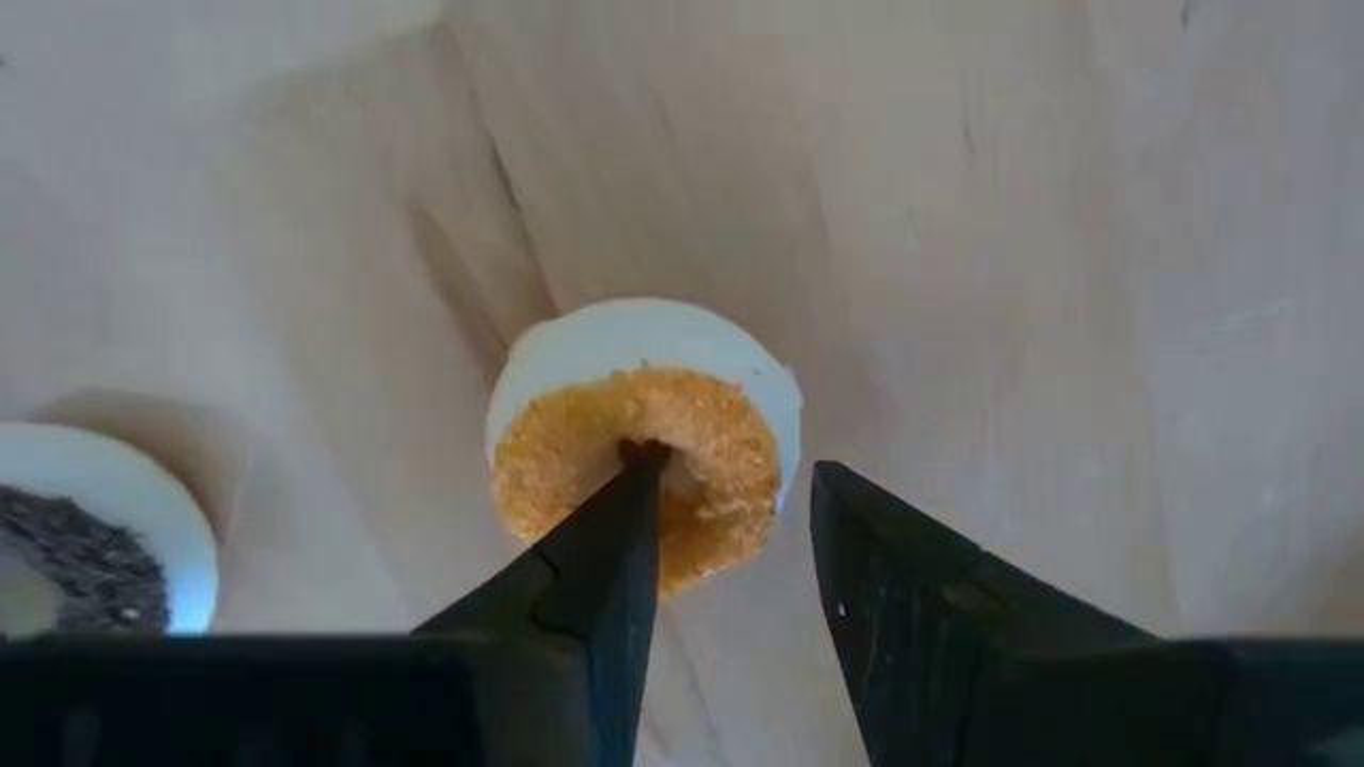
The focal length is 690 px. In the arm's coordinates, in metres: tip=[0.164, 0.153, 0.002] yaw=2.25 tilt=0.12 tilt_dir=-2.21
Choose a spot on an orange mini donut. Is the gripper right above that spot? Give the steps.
Orange mini donut: at (704, 371)
Where the gripper would land: (751, 503)
Error right in the picture: about -0.007 m
Error up in the picture: about 0.023 m
Picture right, in the arm's axes = (cos(yaw), sin(yaw)) = (cos(2.25), sin(2.25)) = (-0.628, 0.778)
Picture up, in the arm's axes = (-sin(yaw), cos(yaw)) = (-0.778, -0.628)
Move = error right * picture right + error up * picture up = -0.007 * (-0.628, 0.778) + 0.023 * (-0.778, -0.628) = (-0.013, -0.020) m
Target = tip + move = (0.164, 0.153) + (-0.013, -0.020) = (0.151, 0.133) m
Distance to move = sqrt((-0.013)^2 + (-0.020)^2) = 0.024 m
Lined up (within 0.02 m)? 0.024 >= 0.02, so no
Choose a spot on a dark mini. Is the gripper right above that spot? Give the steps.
Dark mini: at (75, 563)
Where the gripper would land: (751, 503)
Error right in the picture: about -0.100 m
Error up in the picture: about -0.005 m
Picture right, in the arm's axes = (cos(yaw), sin(yaw)) = (cos(2.25), sin(2.25)) = (-0.628, 0.778)
Picture up, in the arm's axes = (-sin(yaw), cos(yaw)) = (-0.778, -0.628)
Move = error right * picture right + error up * picture up = -0.100 * (-0.628, 0.778) + (-0.005) * (-0.778, -0.628) = (0.067, -0.075) m
Target = tip + move = (0.164, 0.153) + (0.067, -0.075) = (0.231, 0.078) m
Distance to move = sqrt(0.067^2 + (-0.075)^2) = 0.101 m
Lined up (within 0.02 m)? 0.101 >= 0.02, so no
